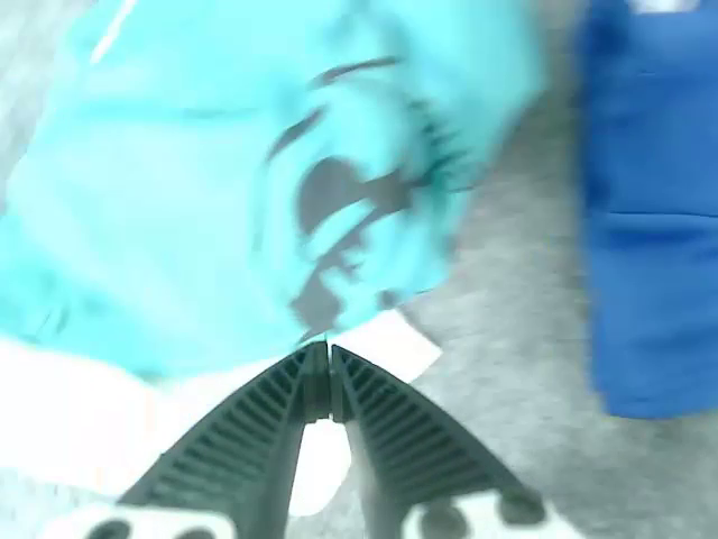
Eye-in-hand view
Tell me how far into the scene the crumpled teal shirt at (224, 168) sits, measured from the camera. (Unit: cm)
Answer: About 18.4 cm from the camera.
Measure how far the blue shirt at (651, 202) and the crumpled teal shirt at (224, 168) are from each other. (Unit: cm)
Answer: Around 17.5 cm, point to point.
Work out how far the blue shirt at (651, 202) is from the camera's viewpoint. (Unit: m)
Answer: The blue shirt at (651, 202) sits about 0.215 m away.
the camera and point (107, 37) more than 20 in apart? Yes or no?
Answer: No.
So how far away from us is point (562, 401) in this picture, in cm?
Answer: It's about 23.4 cm away.
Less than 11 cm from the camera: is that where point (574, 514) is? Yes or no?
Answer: No.
